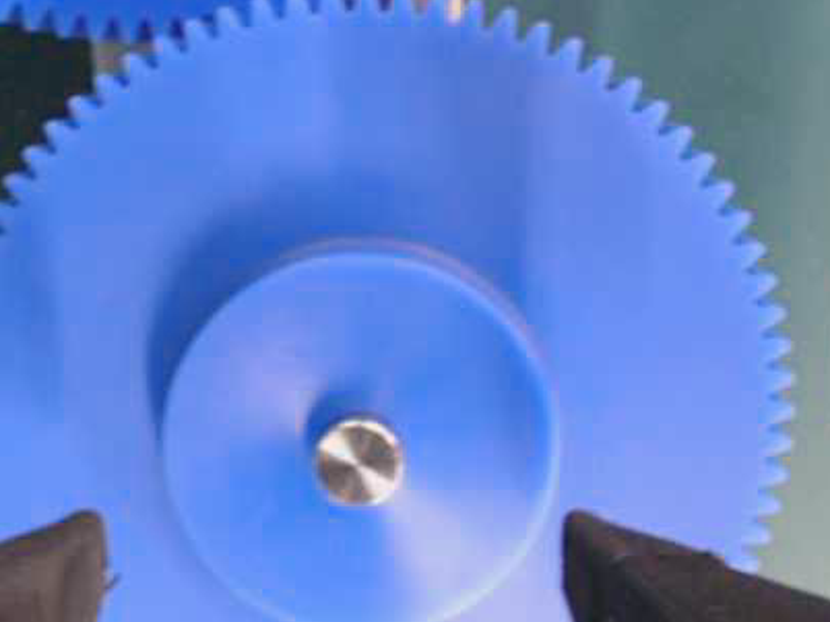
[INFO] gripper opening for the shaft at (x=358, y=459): 1.2cm.
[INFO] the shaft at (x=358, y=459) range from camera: 17.6cm.
